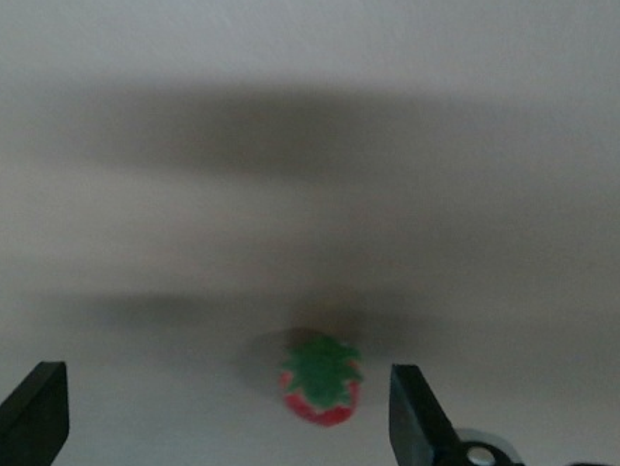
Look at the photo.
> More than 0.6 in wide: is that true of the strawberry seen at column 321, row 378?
yes
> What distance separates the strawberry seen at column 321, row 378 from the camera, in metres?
0.208 m
